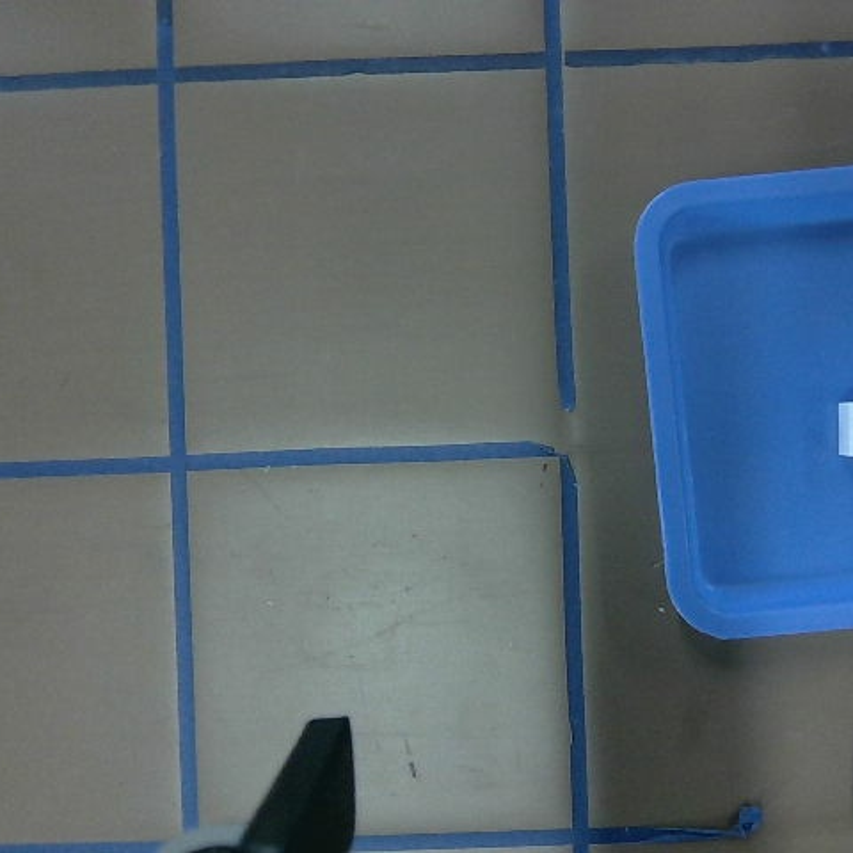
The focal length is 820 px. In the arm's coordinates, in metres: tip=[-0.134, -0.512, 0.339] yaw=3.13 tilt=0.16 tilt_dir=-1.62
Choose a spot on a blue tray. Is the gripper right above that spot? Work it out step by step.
Blue tray: pixel (802, 292)
Going straight down, the gripper lands at: (568, 546)
Offset right in the picture ≈ 0.146 m
Offset up in the picture ≈ 0.154 m
Picture right, in the arm's axes = (cos(yaw), sin(yaw)) = (cos(3.13), sin(3.13)) = (-1.000, 0.012)
Picture up, in the arm's axes = (-sin(yaw), cos(yaw)) = (-0.012, -1.000)
Move = offset right × picture right + offset up × picture up = 0.146 × (-1.000, 0.012) + 0.154 × (-0.012, -1.000) = (-0.148, -0.152) m
Goal = tip + move = (-0.134, -0.512) + (-0.148, -0.152) = (-0.282, -0.664) m
Length of the move = √((-0.148)² + (-0.152)²) = 0.212 m
Lined up (within 0.02 m)? 0.212 ≥ 0.02, so no
